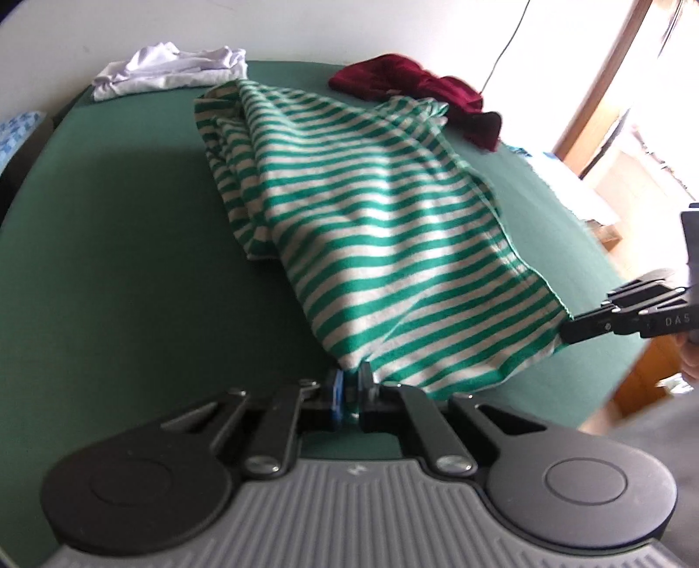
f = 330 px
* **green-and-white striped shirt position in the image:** (363, 219)
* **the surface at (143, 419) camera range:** 13.3 cm.
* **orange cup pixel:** No orange cup visible.
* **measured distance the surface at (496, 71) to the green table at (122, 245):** 109.3 cm.
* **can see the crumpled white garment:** Y.
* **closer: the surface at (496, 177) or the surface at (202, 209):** The surface at (202, 209).
